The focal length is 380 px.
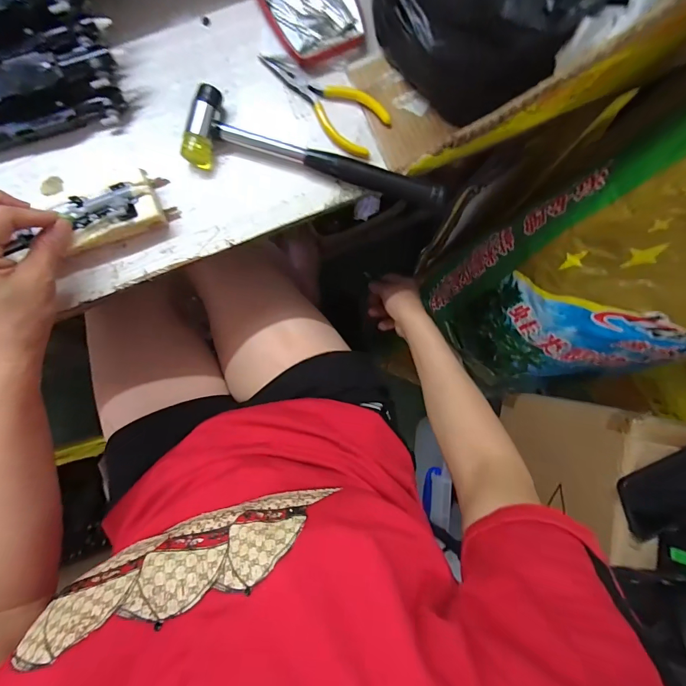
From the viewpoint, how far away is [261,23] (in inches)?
13.69

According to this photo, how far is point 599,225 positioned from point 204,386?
1.550 ft

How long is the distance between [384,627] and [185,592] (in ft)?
0.362

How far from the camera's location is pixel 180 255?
338 millimetres

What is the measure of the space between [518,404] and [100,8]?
29.83 inches

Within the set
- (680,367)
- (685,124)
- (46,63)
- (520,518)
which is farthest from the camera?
(680,367)

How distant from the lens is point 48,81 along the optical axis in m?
0.295

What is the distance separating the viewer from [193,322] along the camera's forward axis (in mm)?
547

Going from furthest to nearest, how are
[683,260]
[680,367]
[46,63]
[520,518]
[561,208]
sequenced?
[680,367], [561,208], [683,260], [46,63], [520,518]

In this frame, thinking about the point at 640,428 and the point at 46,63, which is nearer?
the point at 46,63

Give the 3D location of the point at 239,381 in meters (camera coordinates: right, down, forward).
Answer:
(-0.128, 0.048, 0.470)

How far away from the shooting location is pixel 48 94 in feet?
0.988

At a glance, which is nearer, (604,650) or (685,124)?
(604,650)

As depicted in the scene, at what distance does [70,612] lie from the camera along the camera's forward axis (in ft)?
0.661

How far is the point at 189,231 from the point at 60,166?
12.0cm

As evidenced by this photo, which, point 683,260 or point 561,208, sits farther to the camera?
point 561,208

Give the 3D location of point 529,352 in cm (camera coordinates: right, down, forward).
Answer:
(28.6, 1.4, 58.5)

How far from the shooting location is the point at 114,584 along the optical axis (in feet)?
0.688

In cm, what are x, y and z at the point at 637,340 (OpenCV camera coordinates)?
(37.6, -0.3, 48.8)

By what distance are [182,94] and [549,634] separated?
45.4 cm

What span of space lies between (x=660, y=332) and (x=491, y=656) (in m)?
0.455

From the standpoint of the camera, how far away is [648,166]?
34.7 centimetres

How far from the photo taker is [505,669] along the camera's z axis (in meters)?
0.156
